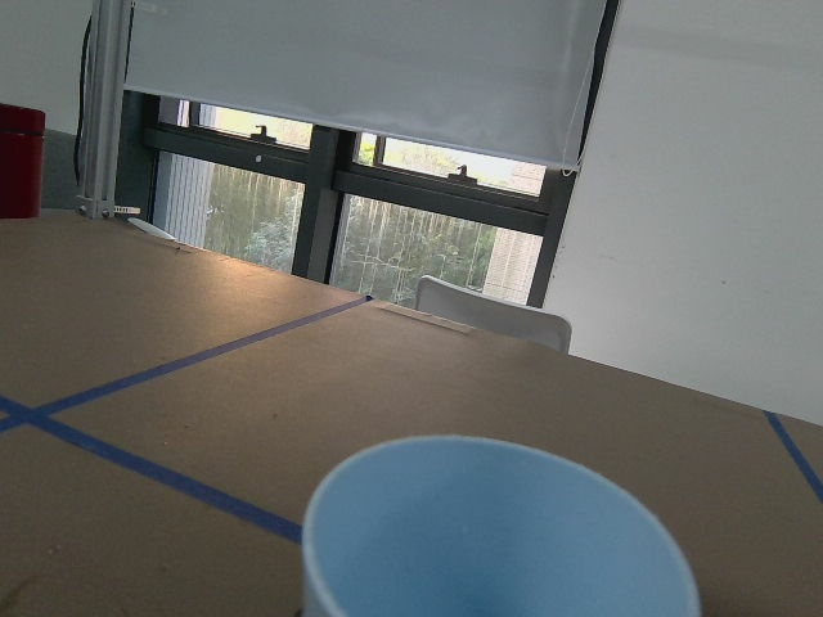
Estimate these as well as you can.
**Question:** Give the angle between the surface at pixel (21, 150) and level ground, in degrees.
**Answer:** 84

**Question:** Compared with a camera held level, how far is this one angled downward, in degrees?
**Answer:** 14

